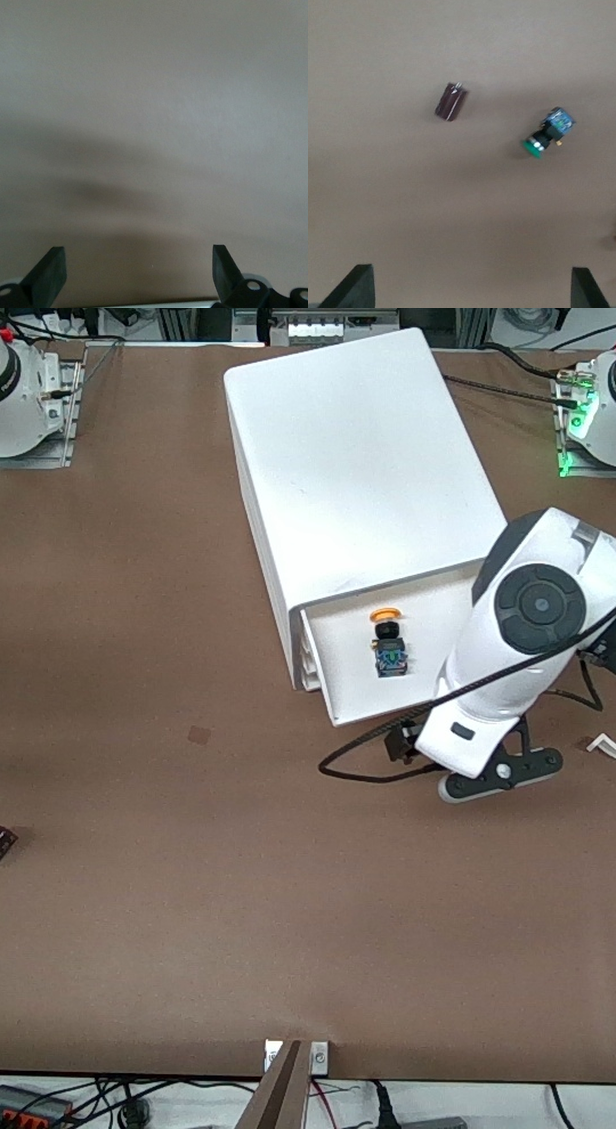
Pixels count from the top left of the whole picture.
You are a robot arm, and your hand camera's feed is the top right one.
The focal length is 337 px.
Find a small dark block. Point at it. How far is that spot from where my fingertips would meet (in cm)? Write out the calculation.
Where the fingertips would meet: pixel (475, 273), depth ≈ 16.4 cm
Small dark block: pixel (449, 101), depth ≈ 48.5 cm
Ahead = object depth − fingertip depth = 48.5 − 16.4 = 32.1 cm
Right of the fingertips ≈ -5.8 cm
Down from the fingertips ≈ -13.2 cm
Total distance = √(ahead² + right² + down²) = √(32.1² + (-5.8)² + (-13.2)²) = 35.2 cm
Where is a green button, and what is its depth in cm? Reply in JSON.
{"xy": [547, 132], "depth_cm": 49.6}
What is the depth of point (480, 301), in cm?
59.3
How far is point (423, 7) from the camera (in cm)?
47.8
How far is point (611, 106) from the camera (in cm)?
51.1
